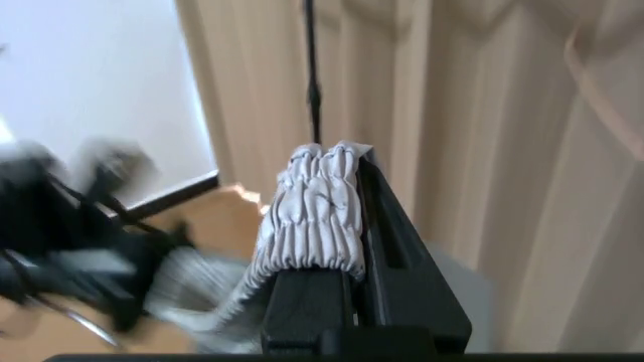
What depth would a depth sensor at the camera report for point x=187, y=209, in metres? Leave out the unit.
Answer: 1.81
